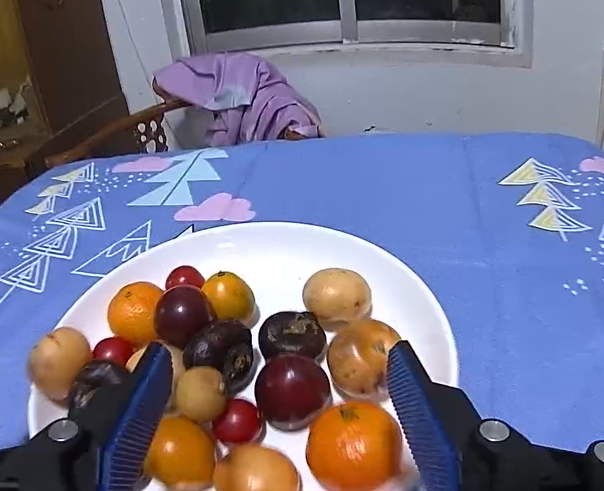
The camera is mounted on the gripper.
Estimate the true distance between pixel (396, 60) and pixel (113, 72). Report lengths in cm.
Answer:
95.1 cm.
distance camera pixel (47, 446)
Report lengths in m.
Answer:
0.066 m.
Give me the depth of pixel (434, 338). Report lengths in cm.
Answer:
22.6 cm.
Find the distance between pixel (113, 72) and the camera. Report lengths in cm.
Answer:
124.9 cm.
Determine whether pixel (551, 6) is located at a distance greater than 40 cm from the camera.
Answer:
Yes.
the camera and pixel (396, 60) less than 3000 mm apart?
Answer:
Yes.
